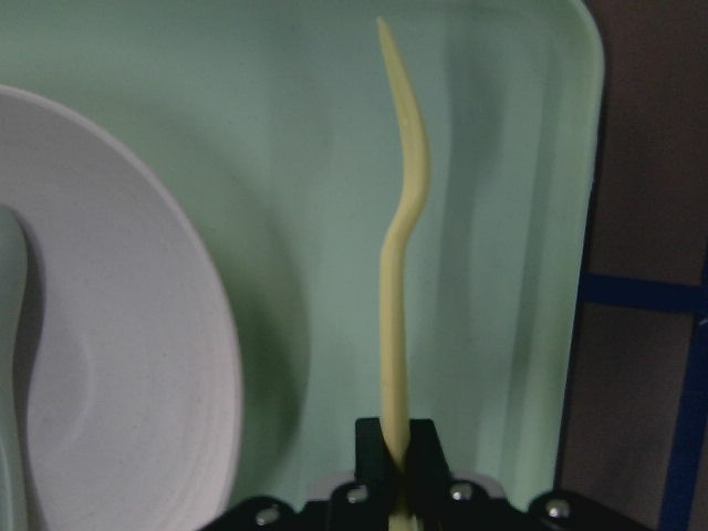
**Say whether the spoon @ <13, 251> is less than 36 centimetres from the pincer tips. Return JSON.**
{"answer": true}

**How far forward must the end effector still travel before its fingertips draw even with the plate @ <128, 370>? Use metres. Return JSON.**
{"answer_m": 0.019}

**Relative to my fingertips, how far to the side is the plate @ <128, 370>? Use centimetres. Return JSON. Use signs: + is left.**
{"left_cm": 9.1}

